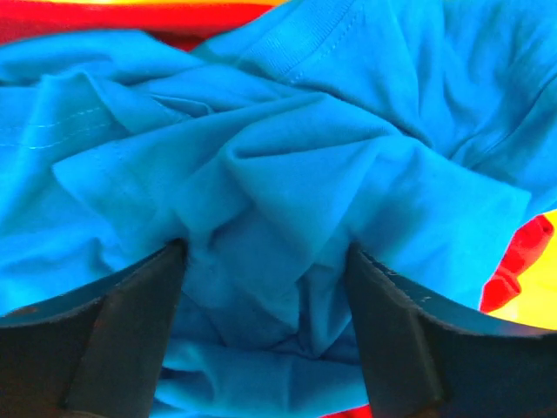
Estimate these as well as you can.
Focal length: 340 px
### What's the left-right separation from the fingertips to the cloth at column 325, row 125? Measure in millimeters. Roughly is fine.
Right: 22 mm.

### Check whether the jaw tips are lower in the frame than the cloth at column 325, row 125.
Yes.

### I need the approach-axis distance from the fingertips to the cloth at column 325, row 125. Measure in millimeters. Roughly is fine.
About 13 mm.

